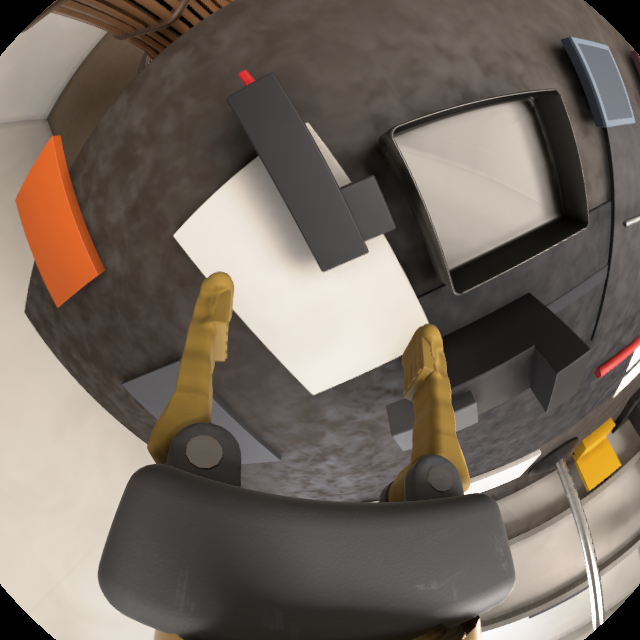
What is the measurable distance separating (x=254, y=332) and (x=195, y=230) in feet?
0.488

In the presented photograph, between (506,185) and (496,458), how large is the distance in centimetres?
78.7

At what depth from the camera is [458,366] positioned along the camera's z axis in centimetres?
26.9

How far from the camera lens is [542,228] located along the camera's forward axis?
0.225 metres

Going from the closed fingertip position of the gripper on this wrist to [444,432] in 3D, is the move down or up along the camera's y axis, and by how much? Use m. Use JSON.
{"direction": "down", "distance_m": 0.040}

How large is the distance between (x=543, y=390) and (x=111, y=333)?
686mm

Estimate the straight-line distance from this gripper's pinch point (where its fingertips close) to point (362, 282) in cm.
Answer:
15.3

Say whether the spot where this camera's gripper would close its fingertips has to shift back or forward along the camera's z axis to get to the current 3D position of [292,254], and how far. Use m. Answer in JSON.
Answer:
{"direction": "forward", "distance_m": 0.128}

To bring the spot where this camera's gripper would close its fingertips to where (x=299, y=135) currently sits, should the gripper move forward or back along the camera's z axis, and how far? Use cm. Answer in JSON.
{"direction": "forward", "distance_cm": 2.0}

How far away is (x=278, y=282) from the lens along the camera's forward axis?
28.1 cm

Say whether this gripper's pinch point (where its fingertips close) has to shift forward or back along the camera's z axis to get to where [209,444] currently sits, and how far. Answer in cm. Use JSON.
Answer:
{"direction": "back", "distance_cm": 8.5}

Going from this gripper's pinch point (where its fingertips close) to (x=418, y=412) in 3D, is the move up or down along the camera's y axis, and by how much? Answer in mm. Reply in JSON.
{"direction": "down", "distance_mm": 41}

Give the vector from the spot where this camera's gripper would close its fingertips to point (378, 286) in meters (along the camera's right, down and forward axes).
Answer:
(0.064, -0.038, 0.142)

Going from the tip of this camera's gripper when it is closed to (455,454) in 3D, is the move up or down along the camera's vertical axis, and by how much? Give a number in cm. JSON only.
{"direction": "down", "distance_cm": 4.6}

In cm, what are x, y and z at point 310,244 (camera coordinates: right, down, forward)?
(-0.8, -6.3, 20.3)

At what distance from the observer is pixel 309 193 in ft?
0.593

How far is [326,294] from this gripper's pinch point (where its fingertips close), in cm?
15.3

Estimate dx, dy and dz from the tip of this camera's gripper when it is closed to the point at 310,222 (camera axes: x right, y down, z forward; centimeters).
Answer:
(-1.1, -7.9, 5.7)

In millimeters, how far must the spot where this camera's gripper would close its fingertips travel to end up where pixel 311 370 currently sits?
223

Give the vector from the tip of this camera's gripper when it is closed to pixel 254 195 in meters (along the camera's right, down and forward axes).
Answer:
(-0.071, -0.129, 0.095)
